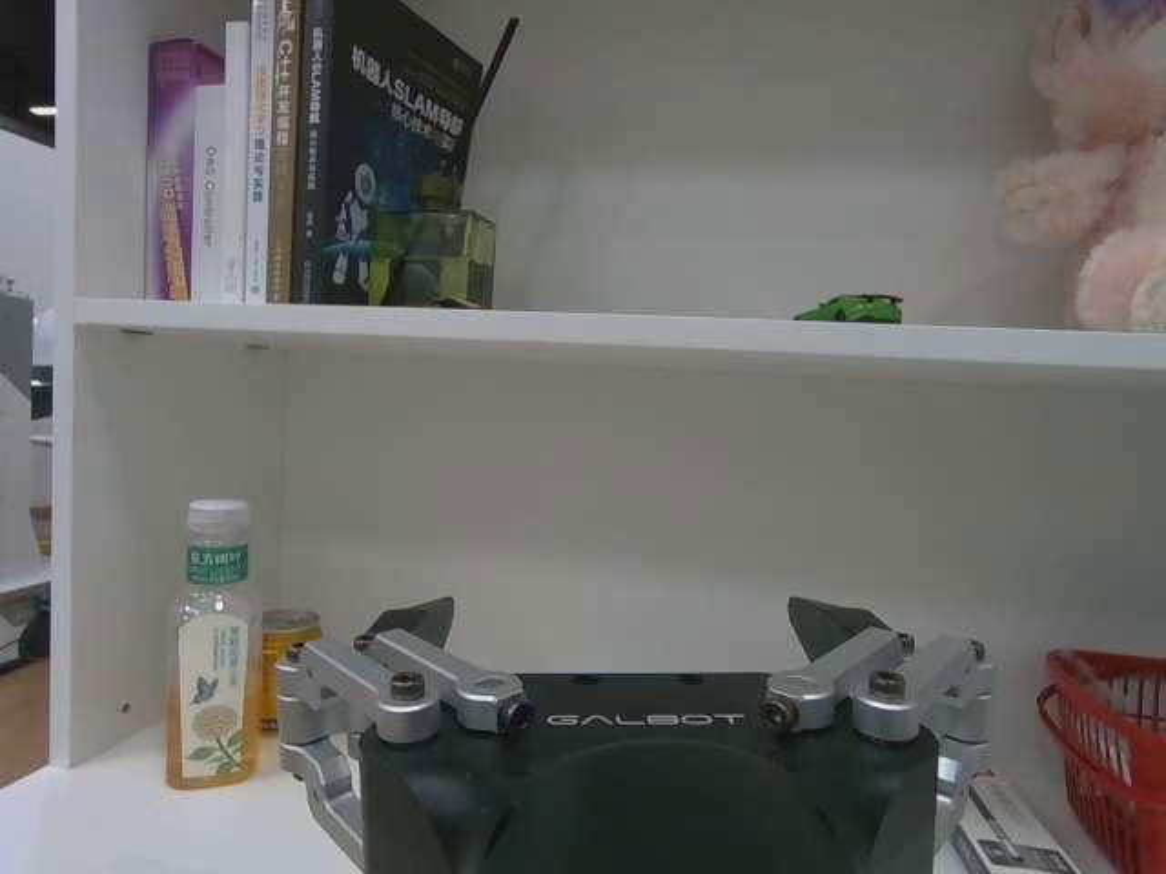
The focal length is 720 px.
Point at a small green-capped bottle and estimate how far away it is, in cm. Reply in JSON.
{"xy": [215, 641], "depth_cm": 50.0}
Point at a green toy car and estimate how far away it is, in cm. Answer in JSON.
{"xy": [848, 310], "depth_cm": 42.6}
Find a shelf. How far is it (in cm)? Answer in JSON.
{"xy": [602, 337], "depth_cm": 41.7}
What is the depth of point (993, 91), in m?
0.57
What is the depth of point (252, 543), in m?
0.70
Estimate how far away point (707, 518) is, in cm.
64.4
